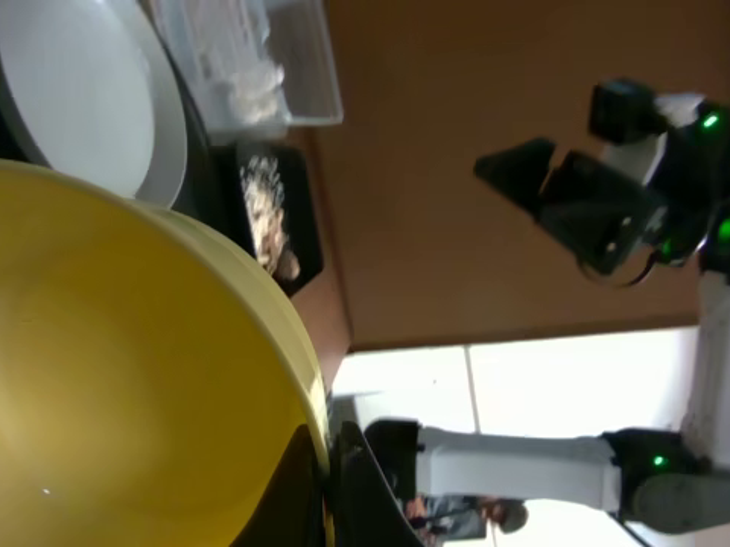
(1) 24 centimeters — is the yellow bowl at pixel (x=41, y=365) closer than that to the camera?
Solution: Yes.
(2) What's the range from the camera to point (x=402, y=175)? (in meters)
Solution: 1.001 meters.
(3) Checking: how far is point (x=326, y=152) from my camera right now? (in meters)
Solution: 1.024 meters.
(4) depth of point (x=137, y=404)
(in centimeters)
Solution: 14.2 centimeters.
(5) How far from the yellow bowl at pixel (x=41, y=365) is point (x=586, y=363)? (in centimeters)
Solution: 240.1 centimeters.
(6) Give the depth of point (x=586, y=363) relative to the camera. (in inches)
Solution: 88.6 inches.
